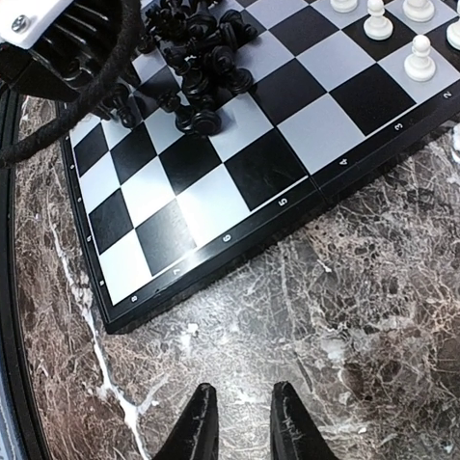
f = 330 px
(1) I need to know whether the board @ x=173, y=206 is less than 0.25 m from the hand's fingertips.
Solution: Yep.
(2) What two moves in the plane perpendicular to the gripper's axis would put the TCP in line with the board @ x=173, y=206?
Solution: Left by 0.038 m; up by 0.023 m.
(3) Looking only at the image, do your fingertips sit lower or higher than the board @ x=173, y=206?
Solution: Lower.
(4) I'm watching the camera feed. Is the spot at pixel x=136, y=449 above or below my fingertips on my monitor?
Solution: Below.
